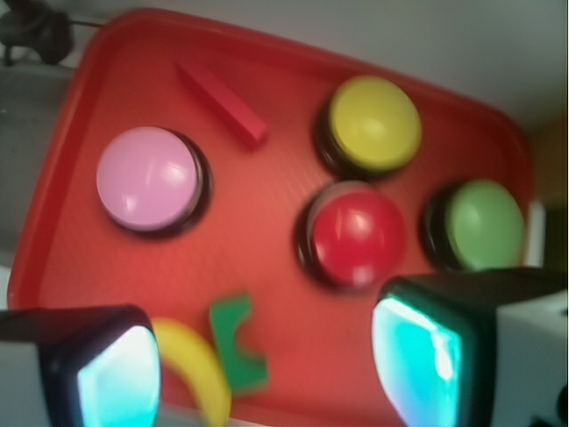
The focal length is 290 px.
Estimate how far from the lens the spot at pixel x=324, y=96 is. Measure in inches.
It's roughly 10.8 in from the lens.
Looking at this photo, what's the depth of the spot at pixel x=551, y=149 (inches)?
9.6 in, roughly.
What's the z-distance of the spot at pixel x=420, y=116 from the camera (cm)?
The spot at pixel x=420, y=116 sits about 27.6 cm away.
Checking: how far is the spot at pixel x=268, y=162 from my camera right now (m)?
It's 0.263 m away.
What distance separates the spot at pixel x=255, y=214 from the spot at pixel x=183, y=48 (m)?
Roughly 0.173 m in a straight line.
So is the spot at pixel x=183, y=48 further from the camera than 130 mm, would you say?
yes
